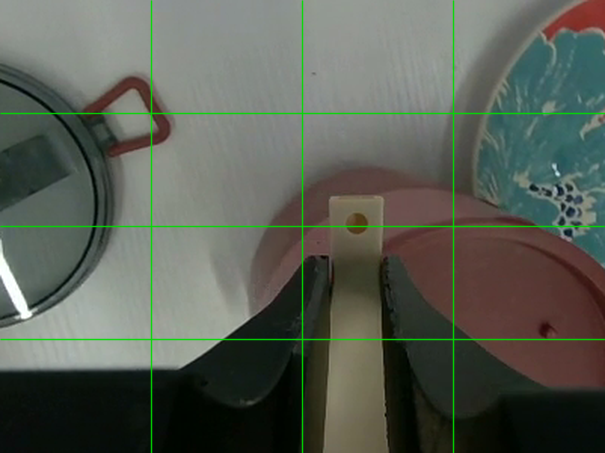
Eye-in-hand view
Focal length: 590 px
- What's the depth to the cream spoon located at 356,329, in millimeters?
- About 150 mm.
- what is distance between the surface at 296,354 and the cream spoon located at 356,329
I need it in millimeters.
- About 65 mm.
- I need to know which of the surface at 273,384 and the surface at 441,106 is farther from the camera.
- The surface at 441,106.
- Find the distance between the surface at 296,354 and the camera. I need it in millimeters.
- About 87 mm.
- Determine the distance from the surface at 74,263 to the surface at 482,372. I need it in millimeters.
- About 291 mm.
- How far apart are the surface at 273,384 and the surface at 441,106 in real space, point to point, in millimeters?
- About 302 mm.
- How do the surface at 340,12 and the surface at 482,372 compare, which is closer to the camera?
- The surface at 482,372.
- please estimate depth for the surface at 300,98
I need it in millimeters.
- About 337 mm.
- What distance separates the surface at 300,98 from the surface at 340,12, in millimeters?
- About 53 mm.
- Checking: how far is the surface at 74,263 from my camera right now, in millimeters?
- About 329 mm.
